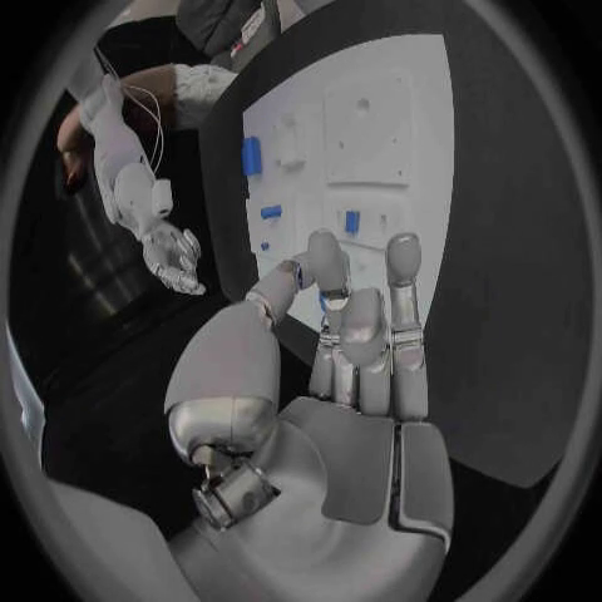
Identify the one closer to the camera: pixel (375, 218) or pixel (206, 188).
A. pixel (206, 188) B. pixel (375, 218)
B
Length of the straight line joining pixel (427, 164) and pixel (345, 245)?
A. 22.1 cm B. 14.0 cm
B
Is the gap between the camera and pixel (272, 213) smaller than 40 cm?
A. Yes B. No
A
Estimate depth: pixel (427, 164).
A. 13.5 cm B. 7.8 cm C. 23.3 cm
A
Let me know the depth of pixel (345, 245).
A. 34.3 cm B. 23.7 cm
B
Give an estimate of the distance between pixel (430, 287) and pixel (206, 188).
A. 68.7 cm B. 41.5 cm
A
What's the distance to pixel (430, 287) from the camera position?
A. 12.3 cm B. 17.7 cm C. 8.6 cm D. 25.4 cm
B
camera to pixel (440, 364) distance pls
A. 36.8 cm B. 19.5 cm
B
